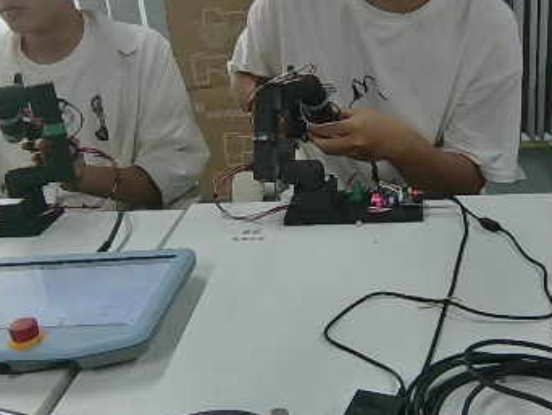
depth order the point at (499, 404) vs the point at (178, 351) - farther: point at (178, 351)
